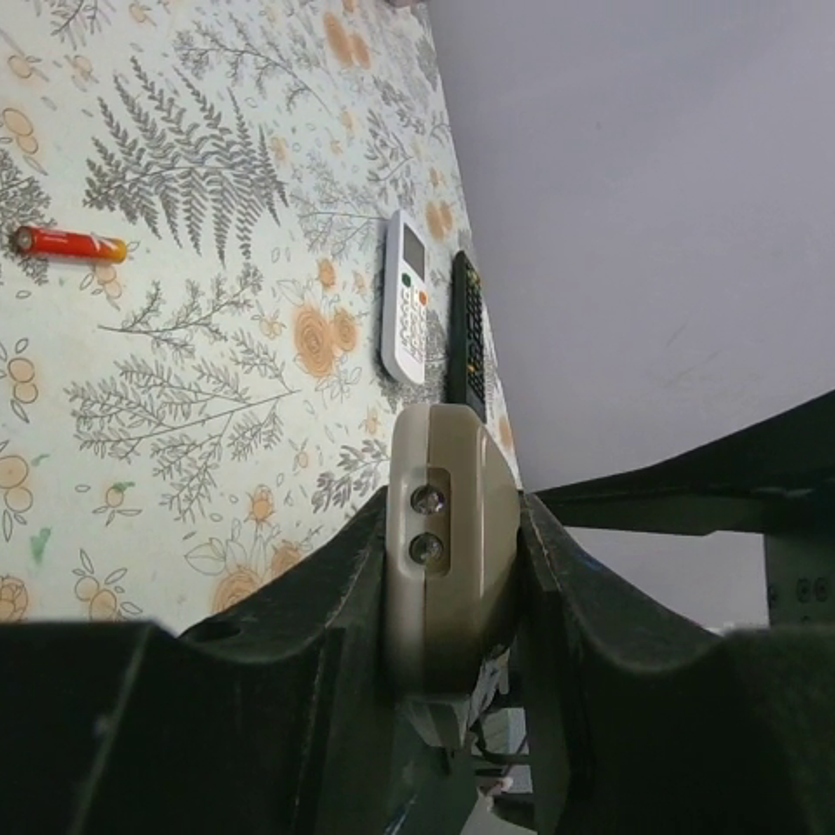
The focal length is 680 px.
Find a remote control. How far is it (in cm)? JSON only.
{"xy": [404, 268], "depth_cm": 51.9}
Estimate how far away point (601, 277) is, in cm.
77.1
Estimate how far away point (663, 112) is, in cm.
72.7
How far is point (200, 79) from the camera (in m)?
0.358
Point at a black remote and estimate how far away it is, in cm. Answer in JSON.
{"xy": [467, 308], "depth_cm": 65.6}
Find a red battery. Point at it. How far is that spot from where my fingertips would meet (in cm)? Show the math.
Where the fingertips would meet: at (460, 506), depth ≈ 14.9 cm
Red battery: at (33, 242), depth ≈ 24.2 cm
Forward = object depth − fingertip depth = 24.2 − 14.9 = 9.3 cm
Right of the fingertips ≈ -15.4 cm
Down from the fingertips ≈ -8.3 cm
Distance = √(forward² + right² + down²) = √(9.3² + (-15.4)² + (-8.3)²) = 19.8 cm
